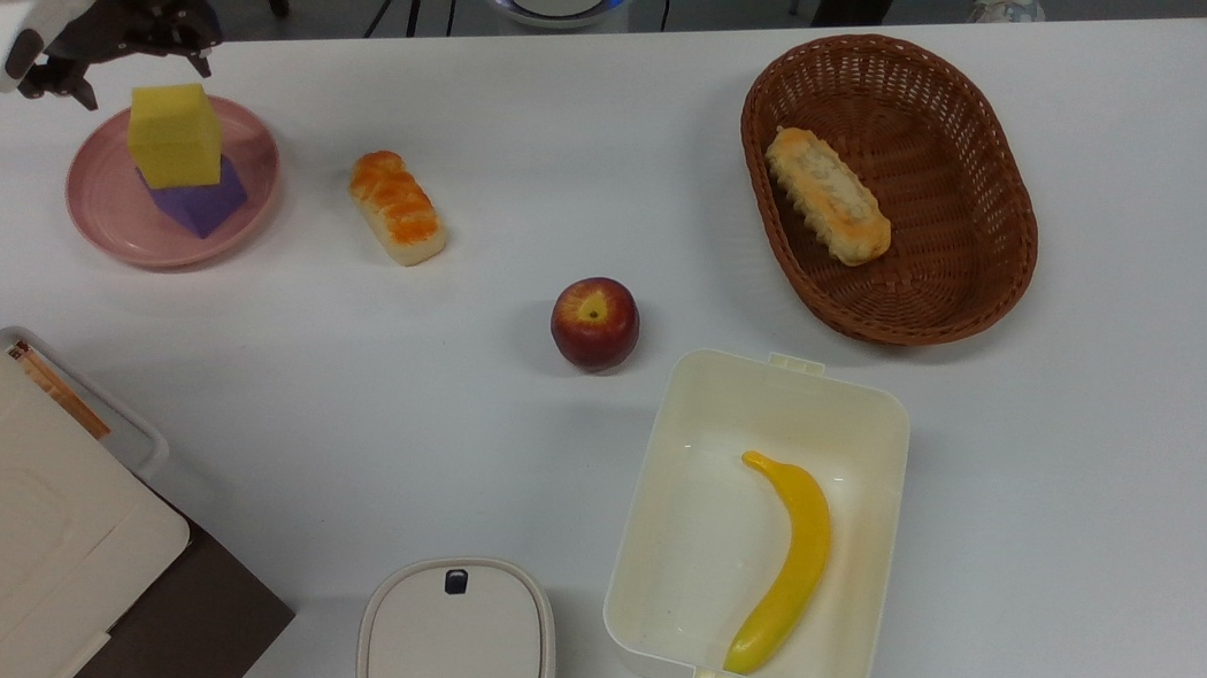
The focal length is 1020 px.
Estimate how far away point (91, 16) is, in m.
0.665
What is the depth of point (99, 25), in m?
0.679
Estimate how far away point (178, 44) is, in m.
0.766
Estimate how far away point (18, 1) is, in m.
0.610
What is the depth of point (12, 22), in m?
0.612
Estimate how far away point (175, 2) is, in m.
0.725
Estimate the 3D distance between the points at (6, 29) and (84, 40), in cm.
7.1
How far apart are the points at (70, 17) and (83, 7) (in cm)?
1.0
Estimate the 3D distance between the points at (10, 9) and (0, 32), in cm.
1.5
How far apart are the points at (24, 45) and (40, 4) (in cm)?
2.9
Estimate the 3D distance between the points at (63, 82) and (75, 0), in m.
0.149
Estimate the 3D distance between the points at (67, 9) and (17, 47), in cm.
3.8
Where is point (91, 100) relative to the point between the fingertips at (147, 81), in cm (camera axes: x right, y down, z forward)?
-3.7, 2.0, -1.6
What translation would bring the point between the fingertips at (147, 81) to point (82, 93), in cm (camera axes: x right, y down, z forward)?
-3.6, 2.0, -3.1
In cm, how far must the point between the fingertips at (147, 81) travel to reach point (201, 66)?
5.3
